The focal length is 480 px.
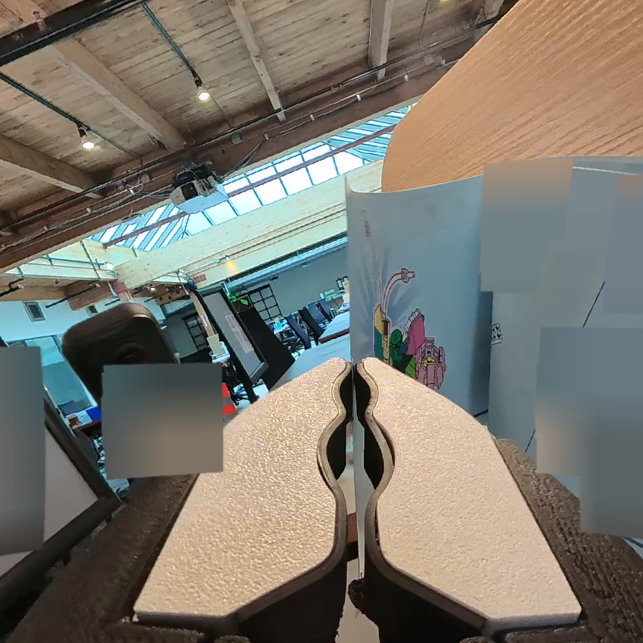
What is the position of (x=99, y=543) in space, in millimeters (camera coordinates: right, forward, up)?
(-33, 70, -34)

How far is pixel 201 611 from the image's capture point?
0.059 m

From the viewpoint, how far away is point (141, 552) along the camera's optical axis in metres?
0.068

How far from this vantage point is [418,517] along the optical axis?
2.84 inches

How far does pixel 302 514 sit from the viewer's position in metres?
0.074

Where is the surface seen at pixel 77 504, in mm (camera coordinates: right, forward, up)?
(-298, 584, -232)

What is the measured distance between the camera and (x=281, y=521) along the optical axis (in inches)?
2.86

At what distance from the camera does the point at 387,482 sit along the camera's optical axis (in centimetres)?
7.9

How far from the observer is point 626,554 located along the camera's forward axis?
0.063 meters

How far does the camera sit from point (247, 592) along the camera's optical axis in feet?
0.202

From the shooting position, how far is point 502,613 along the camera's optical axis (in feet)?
0.185
